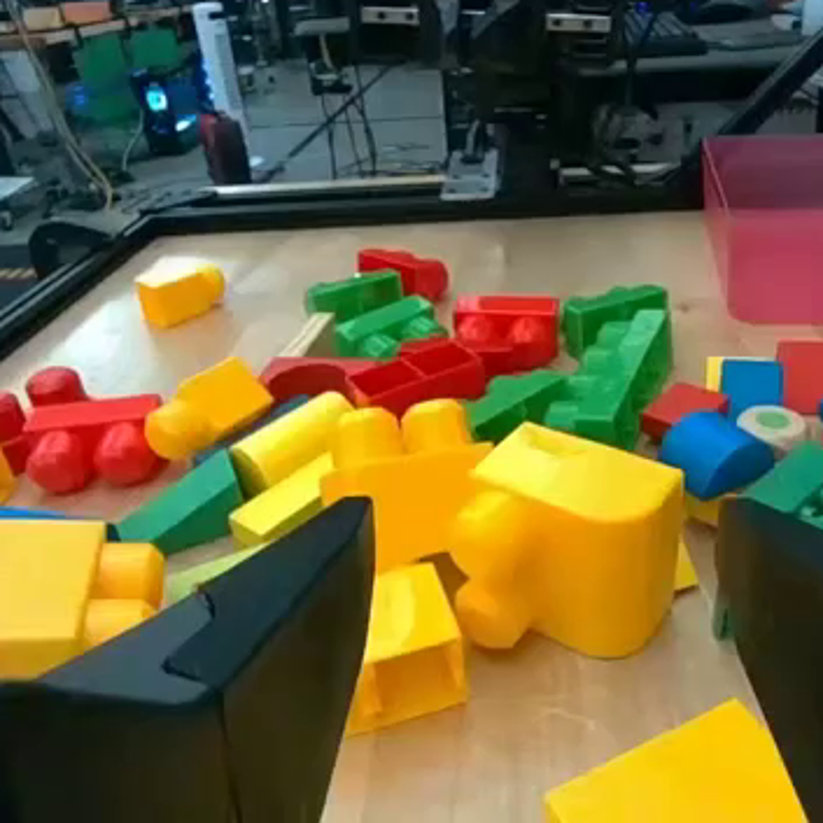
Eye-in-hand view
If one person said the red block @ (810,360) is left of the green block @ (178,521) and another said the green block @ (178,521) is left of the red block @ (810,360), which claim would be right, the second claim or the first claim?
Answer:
the second claim
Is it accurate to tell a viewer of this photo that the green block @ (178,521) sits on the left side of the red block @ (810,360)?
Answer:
yes
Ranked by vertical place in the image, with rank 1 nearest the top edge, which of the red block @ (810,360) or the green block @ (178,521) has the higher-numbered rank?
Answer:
the green block
